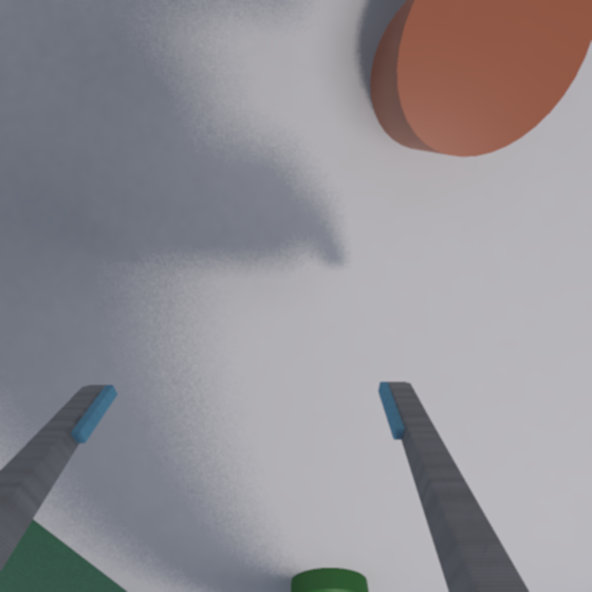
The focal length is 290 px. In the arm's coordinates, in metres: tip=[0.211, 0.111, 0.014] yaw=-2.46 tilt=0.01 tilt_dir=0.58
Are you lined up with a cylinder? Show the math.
Cylinder: pixel (476, 70)
Going straight down, the gripper lands at: (267, 287)
Gap right in the picture ≈ 0.061 m
Gap up in the picture ≈ 0.080 m
Picture right, in the arm's axes = (cos(yaw), sin(yaw)) = (cos(-2.46), sin(-2.46)) = (-0.777, -0.630)
Picture up, in the arm's axes = (-sin(yaw), cos(yaw)) = (0.630, -0.777)
Move = gap right · picture right + gap up · picture up = 0.061 · (-0.777, -0.630) + 0.080 · (0.630, -0.777) = (0.003, -0.101) m
Goal = tip + move = (0.211, 0.111) + (0.003, -0.101) = (0.214, 0.010) m
Distance to move = √(0.003² + (-0.101)²) = 0.101 m
Lined up (within 0.02 m)? 0.101 ≥ 0.02, so no
